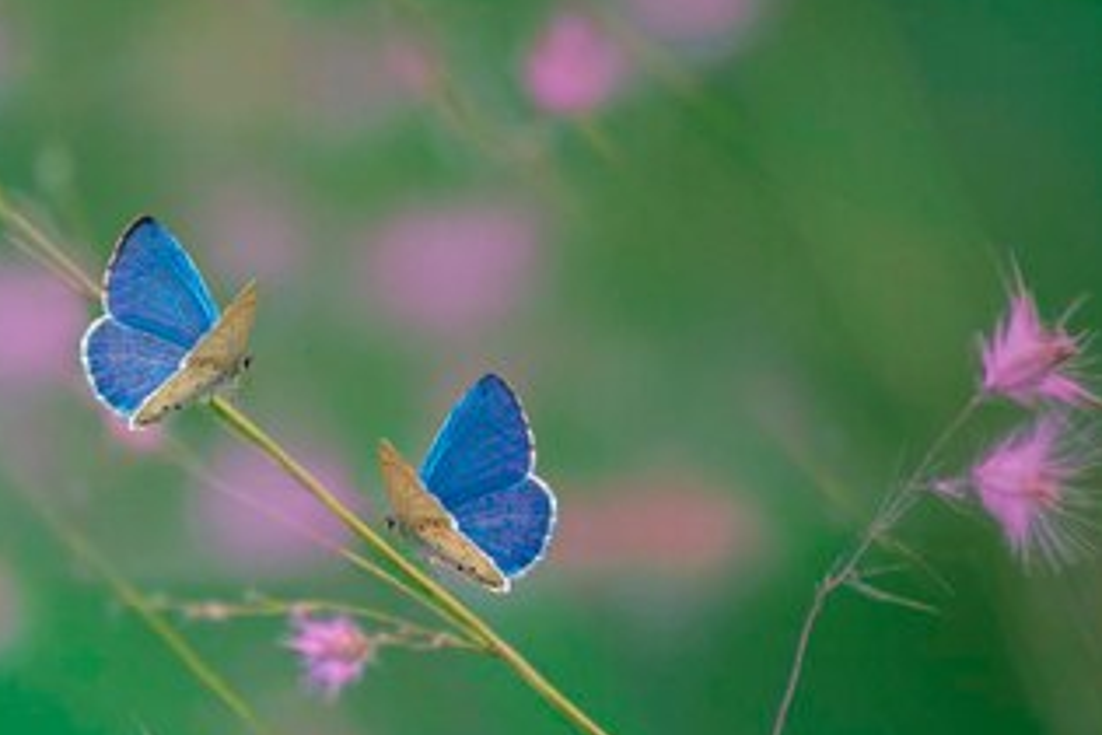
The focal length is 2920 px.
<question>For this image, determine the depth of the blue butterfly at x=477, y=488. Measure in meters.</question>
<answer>Maybe 0.286m.</answer>
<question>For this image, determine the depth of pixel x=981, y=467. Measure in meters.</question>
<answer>Maybe 0.303m.</answer>
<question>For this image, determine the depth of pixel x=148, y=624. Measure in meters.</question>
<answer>Maybe 0.325m.</answer>
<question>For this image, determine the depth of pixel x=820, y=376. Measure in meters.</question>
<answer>Maybe 0.314m.</answer>
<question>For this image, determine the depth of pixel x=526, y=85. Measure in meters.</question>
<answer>Maybe 0.318m.</answer>
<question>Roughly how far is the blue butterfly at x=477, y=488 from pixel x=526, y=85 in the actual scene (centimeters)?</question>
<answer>About 5.4cm apart.</answer>
